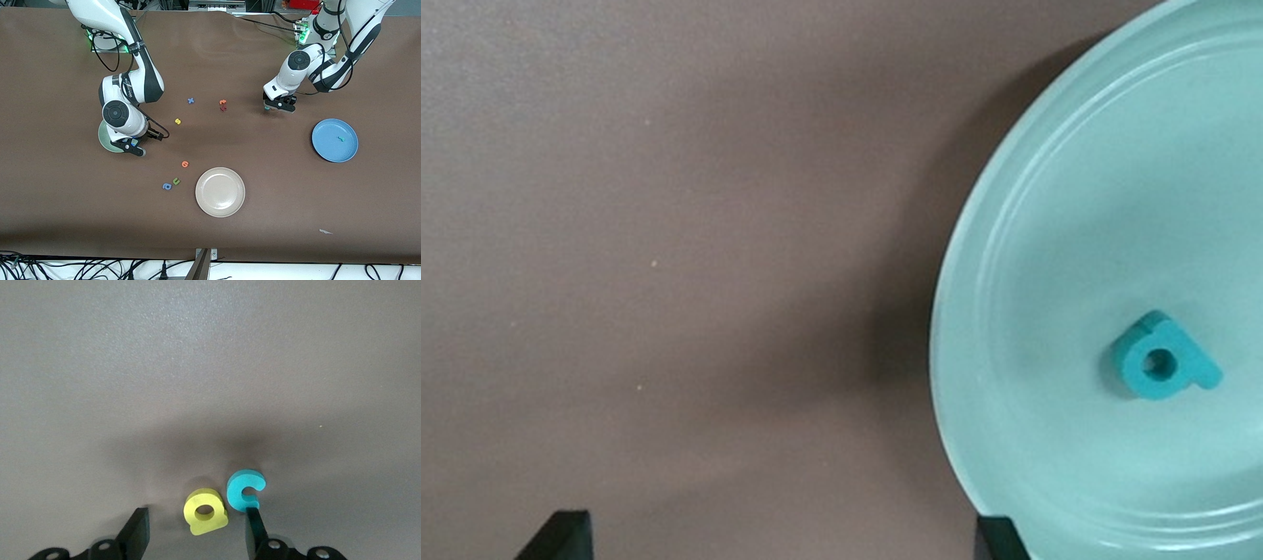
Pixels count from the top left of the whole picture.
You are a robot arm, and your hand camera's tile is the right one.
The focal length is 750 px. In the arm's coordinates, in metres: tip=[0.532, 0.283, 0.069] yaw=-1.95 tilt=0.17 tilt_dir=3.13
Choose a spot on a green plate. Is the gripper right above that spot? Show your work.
Green plate: pixel (1024, 190)
Going straight down, the gripper lands at: (786, 396)
Gap right in the image ≈ 0.069 m
Gap up in the image ≈ 0.065 m
Image right, in the arm's axes = (cos(yaw), sin(yaw)) = (cos(-1.95), sin(-1.95)) = (-0.370, -0.929)
Image up, in the arm's axes = (-sin(yaw), cos(yaw)) = (0.929, -0.370)
Move = gap right × image right + gap up × image up = 0.069 × (-0.370, -0.929) + 0.065 × (0.929, -0.370) = (0.035, -0.088) m
Target = tip + move = (0.532, 0.283) + (0.035, -0.088) = (0.567, 0.195) m
Length of the move = √(0.035² + (-0.088)²) = 0.095 m
Lined up (within 0.02 m)? 0.095 ≥ 0.02, so no
